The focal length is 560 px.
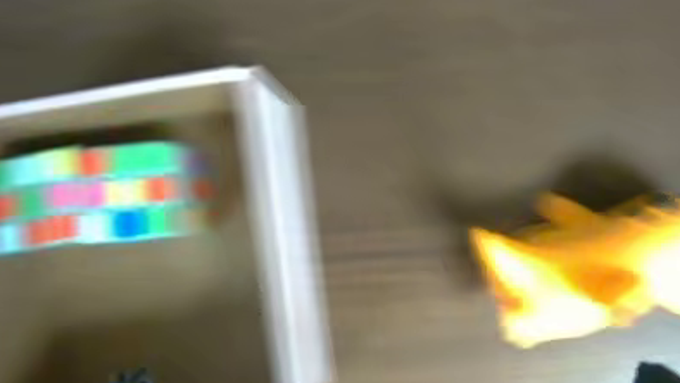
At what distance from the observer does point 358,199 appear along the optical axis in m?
0.378

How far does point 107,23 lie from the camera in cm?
40.9

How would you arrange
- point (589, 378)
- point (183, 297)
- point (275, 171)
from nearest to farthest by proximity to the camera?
point (275, 171) → point (589, 378) → point (183, 297)

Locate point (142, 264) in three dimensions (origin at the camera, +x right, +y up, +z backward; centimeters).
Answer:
(-13.5, -5.1, -39.6)

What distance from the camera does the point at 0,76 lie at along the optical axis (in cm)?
41.9

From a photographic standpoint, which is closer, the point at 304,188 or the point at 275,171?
the point at 275,171

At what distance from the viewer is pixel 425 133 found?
373mm

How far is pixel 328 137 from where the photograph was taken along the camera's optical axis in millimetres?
383

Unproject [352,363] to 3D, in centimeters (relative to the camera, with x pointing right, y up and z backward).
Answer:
(0.9, -11.5, -37.4)

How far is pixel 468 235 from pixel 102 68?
0.282 m

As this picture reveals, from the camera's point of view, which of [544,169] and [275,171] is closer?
[275,171]

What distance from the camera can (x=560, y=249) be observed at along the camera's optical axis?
0.311 m

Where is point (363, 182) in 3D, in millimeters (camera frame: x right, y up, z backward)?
(16, 6, -378)

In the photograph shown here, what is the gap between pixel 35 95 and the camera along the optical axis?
0.415 meters

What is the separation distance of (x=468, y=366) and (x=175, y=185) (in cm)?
21.8

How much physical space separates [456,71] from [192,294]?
23.5 centimetres

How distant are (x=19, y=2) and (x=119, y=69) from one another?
9.3cm

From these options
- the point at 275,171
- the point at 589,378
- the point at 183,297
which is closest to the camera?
the point at 275,171

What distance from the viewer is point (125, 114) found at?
1.098ft

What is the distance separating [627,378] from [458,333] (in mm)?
112

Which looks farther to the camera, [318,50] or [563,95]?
[318,50]

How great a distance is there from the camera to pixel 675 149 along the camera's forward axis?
0.350 m

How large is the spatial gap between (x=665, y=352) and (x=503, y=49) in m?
0.225
